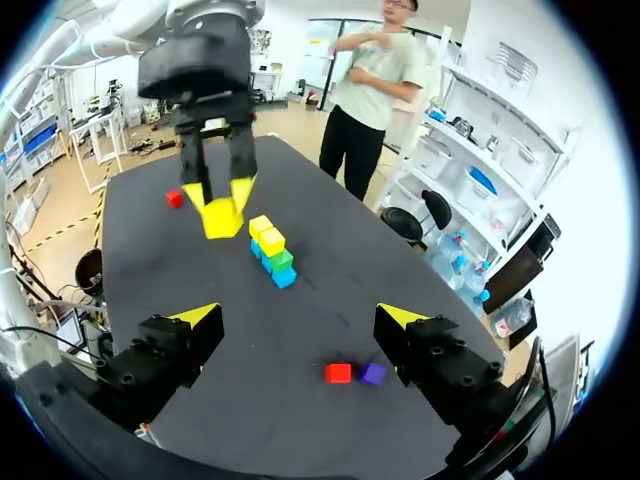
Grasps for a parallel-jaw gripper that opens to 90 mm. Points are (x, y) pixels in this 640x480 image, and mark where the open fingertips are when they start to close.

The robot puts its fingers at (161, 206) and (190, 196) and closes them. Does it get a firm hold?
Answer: Yes

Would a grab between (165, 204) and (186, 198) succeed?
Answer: Yes

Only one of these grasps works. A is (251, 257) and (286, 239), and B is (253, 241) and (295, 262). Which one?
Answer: A

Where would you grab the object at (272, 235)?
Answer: [[254, 263], [284, 234]]

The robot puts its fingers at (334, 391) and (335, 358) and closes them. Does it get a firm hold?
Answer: Yes

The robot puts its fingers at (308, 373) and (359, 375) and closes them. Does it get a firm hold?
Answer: No

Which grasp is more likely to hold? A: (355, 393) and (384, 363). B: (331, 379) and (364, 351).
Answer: A

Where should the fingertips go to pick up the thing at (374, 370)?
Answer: [[359, 390], [377, 361]]

